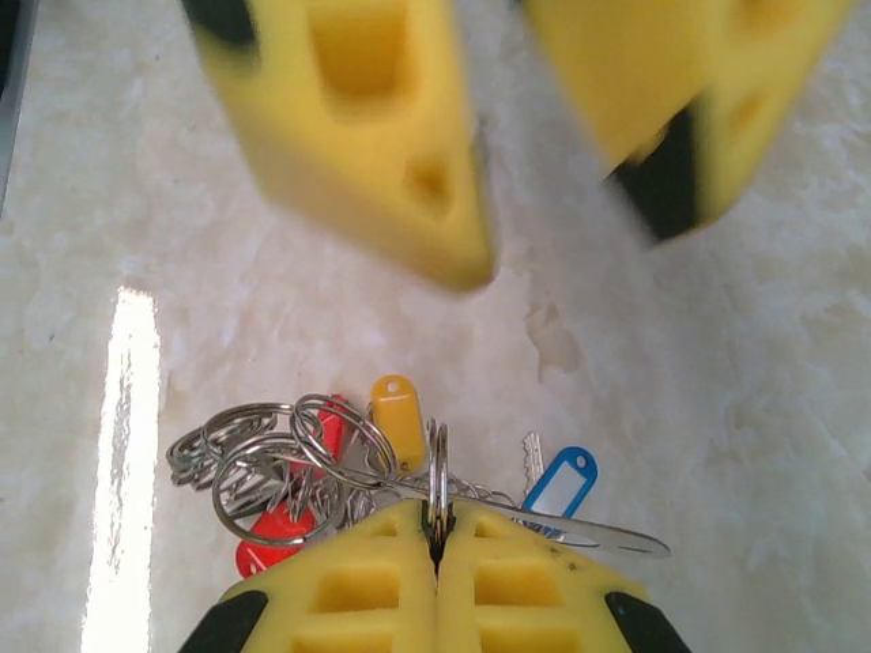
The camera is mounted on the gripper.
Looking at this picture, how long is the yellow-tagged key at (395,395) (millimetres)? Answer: My estimate is 46 mm.
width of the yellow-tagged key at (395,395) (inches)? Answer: Close to 0.7 in.
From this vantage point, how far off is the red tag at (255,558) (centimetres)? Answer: Roughly 22.3 cm from the viewpoint.
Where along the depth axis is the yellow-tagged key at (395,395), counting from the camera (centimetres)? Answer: The depth is 25.3 cm.
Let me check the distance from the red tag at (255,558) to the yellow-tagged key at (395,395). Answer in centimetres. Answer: Just about 9.1 cm.
